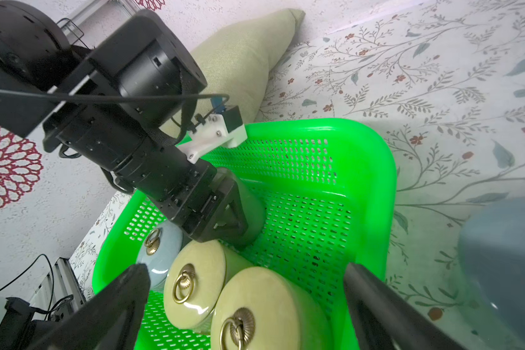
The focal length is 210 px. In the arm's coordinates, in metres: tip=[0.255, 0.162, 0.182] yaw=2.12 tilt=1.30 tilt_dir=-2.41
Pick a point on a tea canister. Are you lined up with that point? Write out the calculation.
Tea canister: pixel (251, 204)
Going straight down, the gripper lands at: (345, 331)
Offset right in the picture ≈ -0.071 m
Offset up in the picture ≈ 0.127 m
Picture right, in the arm's axes = (cos(yaw), sin(yaw)) = (cos(2.12), sin(2.12)) = (-0.522, 0.853)
Picture up, in the arm's axes = (-sin(yaw), cos(yaw)) = (-0.853, -0.522)
Move = offset right * picture right + offset up * picture up = -0.071 * (-0.522, 0.853) + 0.127 * (-0.853, -0.522) = (-0.071, -0.127) m
Target = tip + move = (0.255, 0.162) + (-0.071, -0.127) = (0.184, 0.035) m
Distance to move = sqrt((-0.071)^2 + (-0.127)^2) = 0.145 m
Lined up (within 0.02 m)? 0.145 >= 0.02, so no
